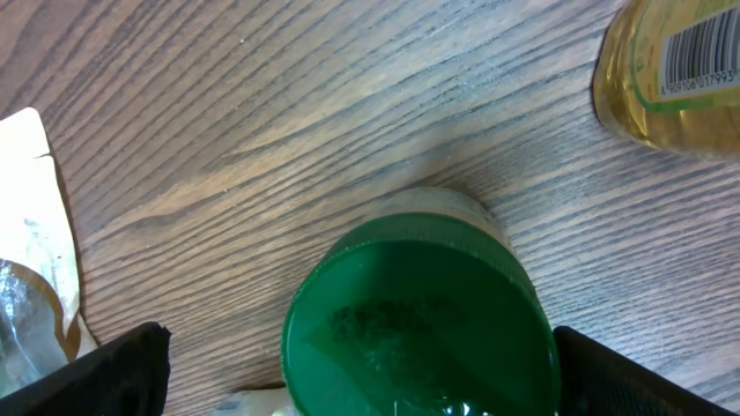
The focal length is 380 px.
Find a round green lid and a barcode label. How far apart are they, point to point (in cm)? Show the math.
Round green lid: at (422, 312), depth ~ 8.3 cm
Barcode label: at (678, 69), depth ~ 9.4 cm
Difference in the image plane ~ 8.8 cm
Depth difference = 9.4 - 8.3 = 1.1 cm
Straight-line distance = sqrt(difference in the image plane**2 + depth difference**2) = sqrt(8.8**2 + 1.1**2) = 8.9 cm
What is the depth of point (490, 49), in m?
0.149
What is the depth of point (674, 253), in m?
0.148
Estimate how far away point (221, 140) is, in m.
0.180
